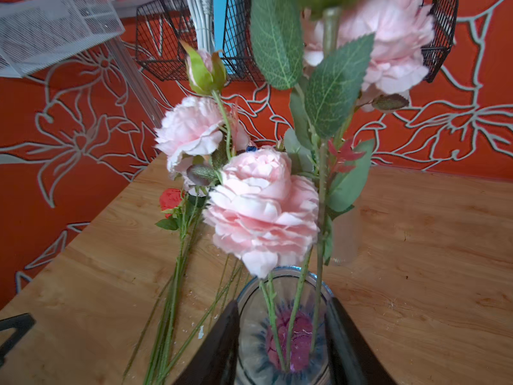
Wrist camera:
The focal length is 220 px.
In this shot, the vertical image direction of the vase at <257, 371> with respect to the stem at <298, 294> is down.
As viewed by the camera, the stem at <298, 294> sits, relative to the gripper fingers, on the right.
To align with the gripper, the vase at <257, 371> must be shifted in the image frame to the right.
